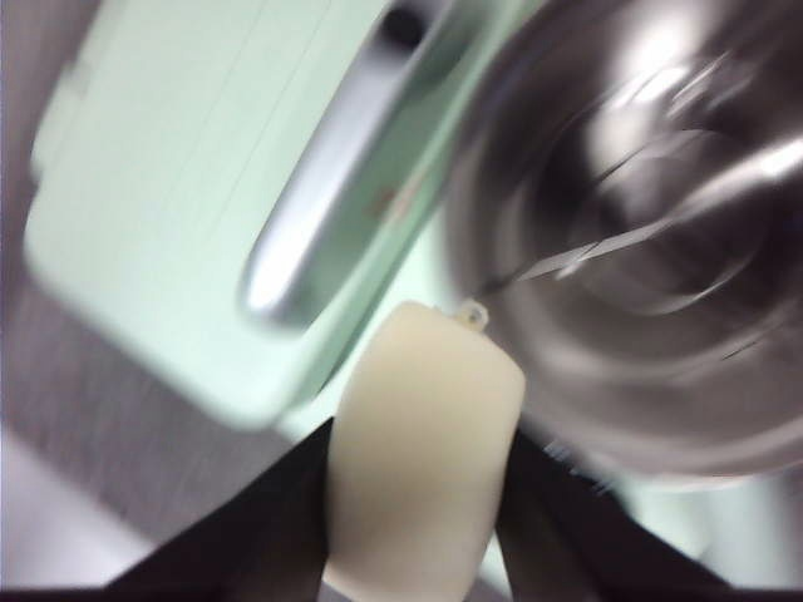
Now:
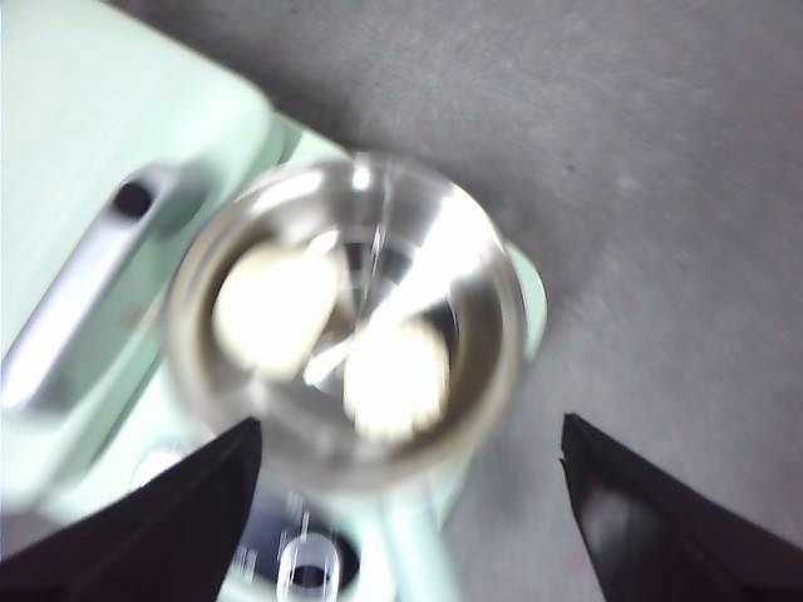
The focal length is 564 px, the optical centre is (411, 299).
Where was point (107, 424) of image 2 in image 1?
[344, 339]
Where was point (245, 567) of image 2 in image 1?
hidden
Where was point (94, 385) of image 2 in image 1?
[337, 291]
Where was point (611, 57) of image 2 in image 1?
out of view
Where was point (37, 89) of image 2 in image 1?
out of view
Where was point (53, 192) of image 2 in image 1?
[286, 43]
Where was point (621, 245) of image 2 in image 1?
out of view
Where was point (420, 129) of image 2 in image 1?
out of view
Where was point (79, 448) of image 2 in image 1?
[317, 365]
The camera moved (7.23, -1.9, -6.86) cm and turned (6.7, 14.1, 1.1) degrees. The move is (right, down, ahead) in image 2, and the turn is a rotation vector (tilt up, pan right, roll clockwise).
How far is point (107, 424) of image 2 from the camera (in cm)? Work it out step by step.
Match in image 1: (344, 339)
Lens distortion: small
Without the rotation = (344, 339) rotated by (-6.7, -14.1, -1.1) degrees = (195, 414)
Parallax in x = 195 - 107 = 88 px
Pixels from centre = 195 - 411 = -216 px
Depth = (focal length * move right - pixels from centre * move ahead) / parallax = (564 * 7.23 - (-216) * (-6.86)) / 88 = (4077.72 - 1481.76) / 88 = 2595.96 / 88 = 29.5 cm
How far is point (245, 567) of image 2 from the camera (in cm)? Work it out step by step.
Match in image 1: hidden, so can't triangulate
Depth ~ 30.5 cm
